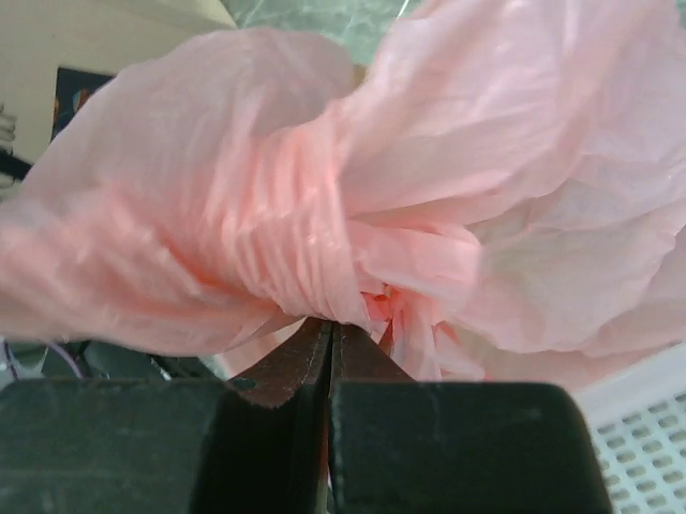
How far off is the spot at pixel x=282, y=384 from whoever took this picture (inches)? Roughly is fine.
3 inches
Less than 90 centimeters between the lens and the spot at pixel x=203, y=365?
yes
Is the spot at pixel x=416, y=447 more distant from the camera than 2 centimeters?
yes
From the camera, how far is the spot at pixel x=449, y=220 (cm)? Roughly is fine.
13 centimeters
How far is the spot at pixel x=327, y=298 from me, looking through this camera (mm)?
111 millimeters
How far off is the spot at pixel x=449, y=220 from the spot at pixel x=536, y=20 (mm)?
62 millimeters
